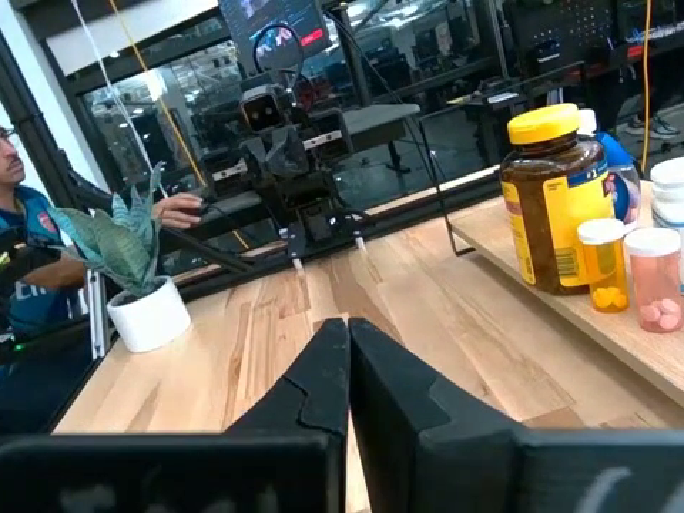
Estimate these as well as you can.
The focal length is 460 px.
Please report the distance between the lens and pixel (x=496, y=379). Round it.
around 37 centimetres
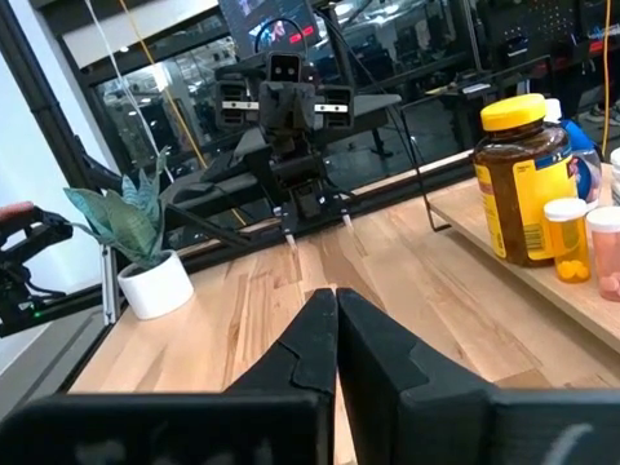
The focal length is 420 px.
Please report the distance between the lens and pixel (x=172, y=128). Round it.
around 364 centimetres
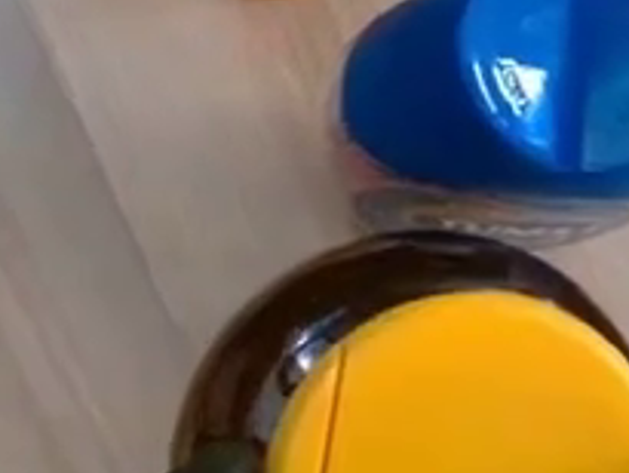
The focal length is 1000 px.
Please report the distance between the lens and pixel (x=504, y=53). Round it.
around 15 centimetres
